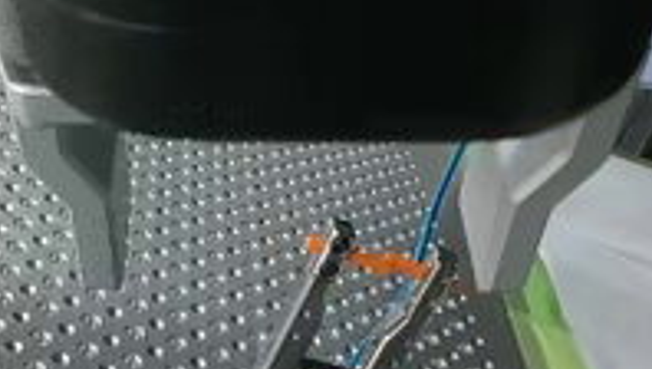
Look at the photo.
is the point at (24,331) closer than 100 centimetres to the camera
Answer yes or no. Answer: yes
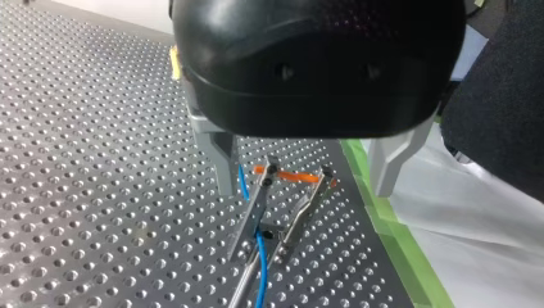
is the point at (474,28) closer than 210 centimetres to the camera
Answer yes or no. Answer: yes
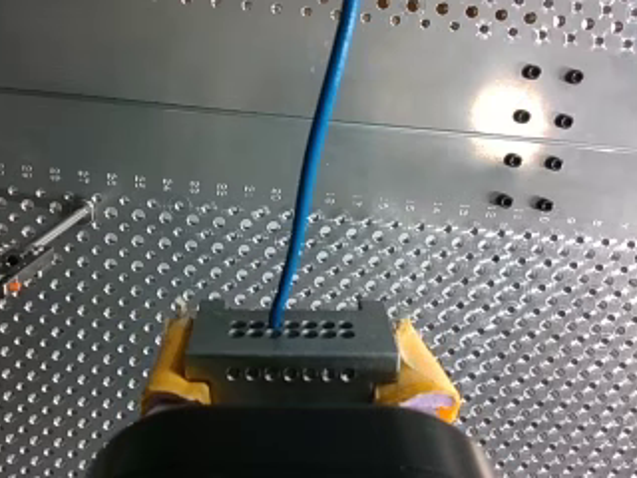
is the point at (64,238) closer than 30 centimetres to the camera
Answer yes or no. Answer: no
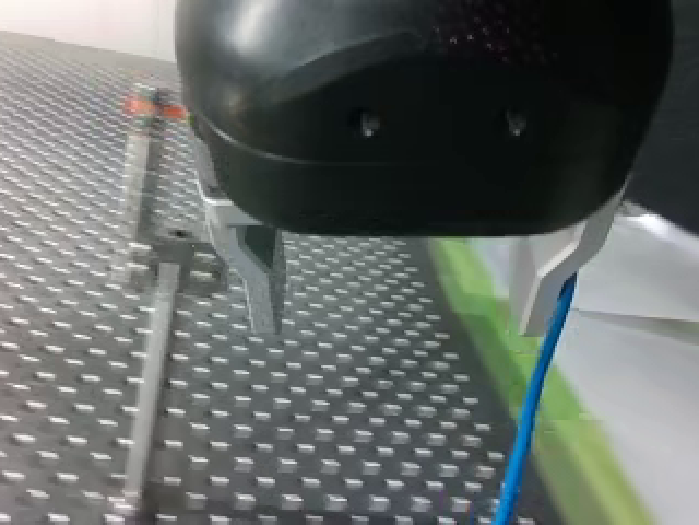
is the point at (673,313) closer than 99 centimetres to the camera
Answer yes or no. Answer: yes
